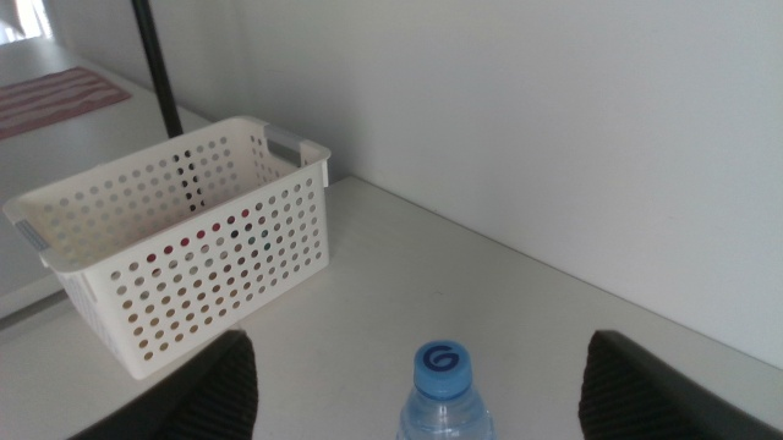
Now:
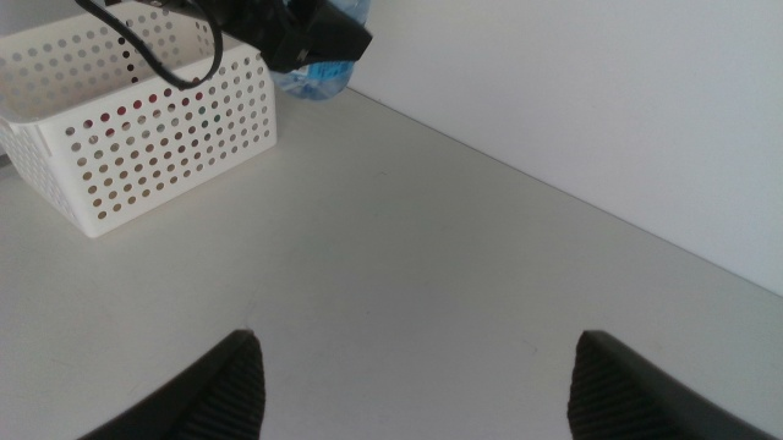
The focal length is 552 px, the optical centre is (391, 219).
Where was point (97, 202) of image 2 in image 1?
[143, 343]
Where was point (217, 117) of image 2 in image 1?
[267, 246]
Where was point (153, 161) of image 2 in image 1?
[201, 296]
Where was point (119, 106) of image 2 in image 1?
[166, 246]
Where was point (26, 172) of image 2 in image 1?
[79, 312]
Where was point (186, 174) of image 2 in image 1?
[235, 305]
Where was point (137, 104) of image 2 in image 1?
[185, 241]
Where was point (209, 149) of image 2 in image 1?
[259, 278]
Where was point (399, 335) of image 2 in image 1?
out of view
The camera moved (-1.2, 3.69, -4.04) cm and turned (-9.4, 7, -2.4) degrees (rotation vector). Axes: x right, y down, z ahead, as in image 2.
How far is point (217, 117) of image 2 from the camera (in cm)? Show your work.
In image 1: (267, 246)
Lens distortion: small
Corrected for the turn = (267, 246) rotated by (9.4, -7, 2.4) degrees = (193, 147)
Parallax in y = 147 - 117 = 30 px
Pixels from centre = 147 - 219 = -72 px
Depth = (focal length · move down - pixels from centre · move ahead) / parallax = (552 · 3.69 - (-72) · (-4.04)) / 30 = (2036.88 - 290.88) / 30 = 1746 / 30 = 58.2 cm
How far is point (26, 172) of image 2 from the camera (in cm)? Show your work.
In image 1: (79, 312)
Lens distortion: small
Corrected for the turn = (79, 312) rotated by (9.4, -7, 2.4) degrees = (-14, 209)
Parallax in x = -14 - 26 = -40 px
Pixels from centre = -14 - 391 = -405 px
Depth = (focal length · move right - pixels from centre · move ahead) / parallax = (552 · (-1.2) - (-405) · (-4.04)) / (-40) = (-662.4 - 1636.2) / (-40) = -2298.6 / (-40) = 57.5 cm
